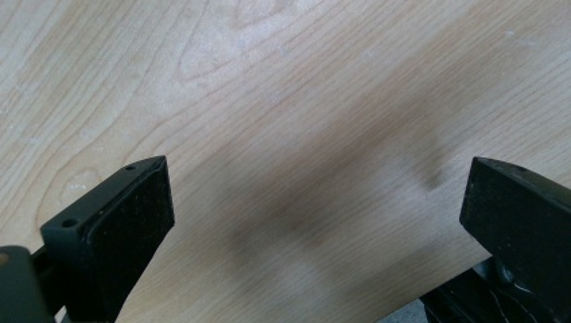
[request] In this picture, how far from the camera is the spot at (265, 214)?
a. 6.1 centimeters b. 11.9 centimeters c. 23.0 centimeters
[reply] b
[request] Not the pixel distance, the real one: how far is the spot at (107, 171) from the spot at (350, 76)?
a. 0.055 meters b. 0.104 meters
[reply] b
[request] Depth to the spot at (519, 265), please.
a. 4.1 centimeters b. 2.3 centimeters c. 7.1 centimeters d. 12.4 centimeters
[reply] c
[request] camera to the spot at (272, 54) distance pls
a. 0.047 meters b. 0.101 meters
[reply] b
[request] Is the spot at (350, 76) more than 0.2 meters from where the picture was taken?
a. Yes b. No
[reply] b
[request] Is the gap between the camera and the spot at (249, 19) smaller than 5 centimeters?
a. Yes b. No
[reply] b
